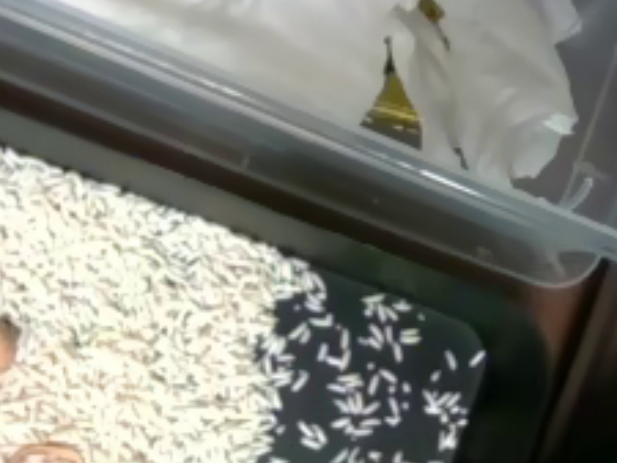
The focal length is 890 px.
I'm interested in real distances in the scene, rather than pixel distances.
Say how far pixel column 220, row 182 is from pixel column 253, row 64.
0.064m
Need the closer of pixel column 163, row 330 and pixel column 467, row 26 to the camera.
pixel column 467, row 26
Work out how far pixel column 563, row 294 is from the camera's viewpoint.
0.299m
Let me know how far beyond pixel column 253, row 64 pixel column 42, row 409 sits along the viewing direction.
0.050m
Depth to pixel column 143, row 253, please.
0.290m
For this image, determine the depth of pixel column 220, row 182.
0.292m
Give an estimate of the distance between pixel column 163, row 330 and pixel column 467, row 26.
0.129m
